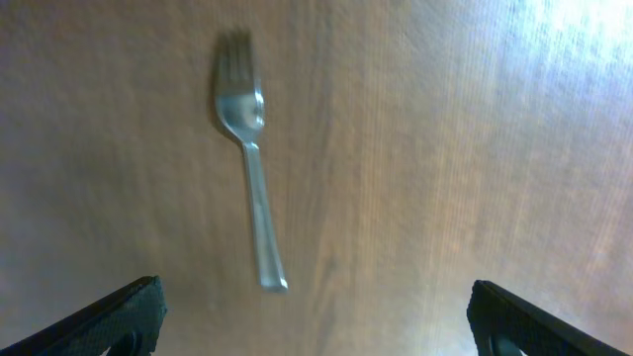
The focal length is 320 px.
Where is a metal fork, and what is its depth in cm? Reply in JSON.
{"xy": [238, 88], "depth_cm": 20.4}
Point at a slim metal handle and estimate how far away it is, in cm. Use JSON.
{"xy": [273, 283], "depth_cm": 24.8}
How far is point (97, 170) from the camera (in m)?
0.230
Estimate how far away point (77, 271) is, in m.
0.259
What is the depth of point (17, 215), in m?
0.247
